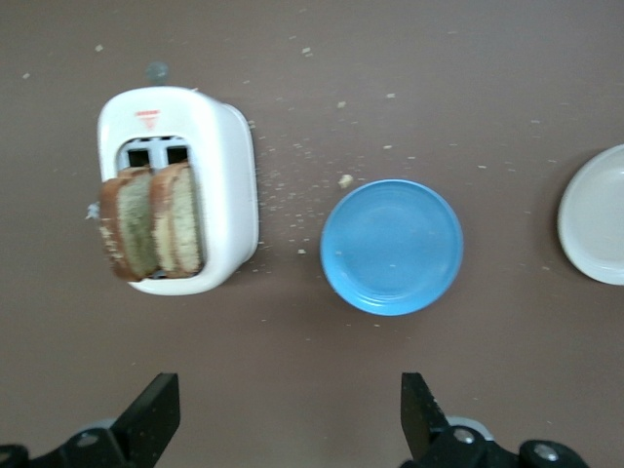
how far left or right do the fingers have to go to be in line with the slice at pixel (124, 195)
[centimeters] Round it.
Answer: 16 to the left
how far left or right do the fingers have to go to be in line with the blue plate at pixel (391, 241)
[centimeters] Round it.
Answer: 12 to the right
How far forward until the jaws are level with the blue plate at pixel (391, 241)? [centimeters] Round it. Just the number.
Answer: 39
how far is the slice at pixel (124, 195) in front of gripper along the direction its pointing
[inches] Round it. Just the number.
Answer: 7
